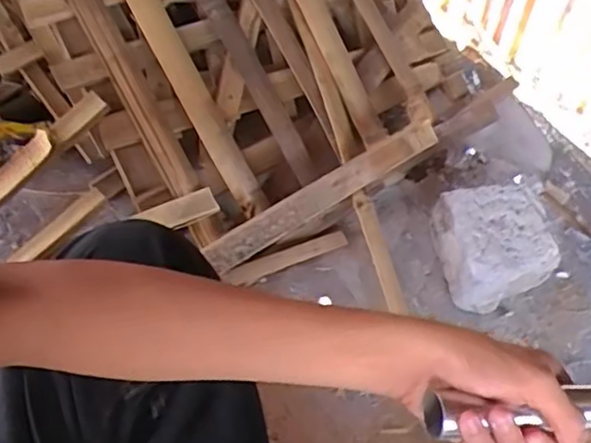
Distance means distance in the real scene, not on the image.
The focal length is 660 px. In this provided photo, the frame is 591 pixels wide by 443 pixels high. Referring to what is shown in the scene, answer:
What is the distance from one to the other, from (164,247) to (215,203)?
0.176 meters

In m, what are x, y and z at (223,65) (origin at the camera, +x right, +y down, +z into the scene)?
(-0.086, -0.187, 0.786)

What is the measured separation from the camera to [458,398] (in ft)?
1.401

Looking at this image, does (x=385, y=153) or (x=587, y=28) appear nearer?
(x=385, y=153)

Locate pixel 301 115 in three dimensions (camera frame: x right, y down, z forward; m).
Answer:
(0.008, -0.136, 0.836)

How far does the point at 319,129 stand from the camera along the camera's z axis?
0.806 m

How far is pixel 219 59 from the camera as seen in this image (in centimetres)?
79.5

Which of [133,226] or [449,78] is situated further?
[449,78]

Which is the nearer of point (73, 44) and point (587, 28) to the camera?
point (73, 44)

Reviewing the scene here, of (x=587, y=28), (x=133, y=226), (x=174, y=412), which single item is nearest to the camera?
(x=174, y=412)

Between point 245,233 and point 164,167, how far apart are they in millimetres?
119

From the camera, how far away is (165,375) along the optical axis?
1.482ft

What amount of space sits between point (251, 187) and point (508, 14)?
139.0cm

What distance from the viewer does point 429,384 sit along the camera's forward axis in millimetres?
431

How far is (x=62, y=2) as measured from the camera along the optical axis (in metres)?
0.712

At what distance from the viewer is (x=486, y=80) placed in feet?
3.164

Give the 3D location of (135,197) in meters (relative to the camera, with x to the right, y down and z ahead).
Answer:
(-0.177, -0.027, 0.731)

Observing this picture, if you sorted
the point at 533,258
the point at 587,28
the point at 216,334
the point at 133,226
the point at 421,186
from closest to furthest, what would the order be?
1. the point at 216,334
2. the point at 133,226
3. the point at 533,258
4. the point at 421,186
5. the point at 587,28

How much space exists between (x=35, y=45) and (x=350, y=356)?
54.1 centimetres

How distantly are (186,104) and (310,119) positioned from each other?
0.161m

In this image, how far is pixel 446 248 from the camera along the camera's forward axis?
0.760 meters

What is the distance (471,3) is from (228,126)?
1449 mm

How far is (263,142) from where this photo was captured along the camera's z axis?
793 mm
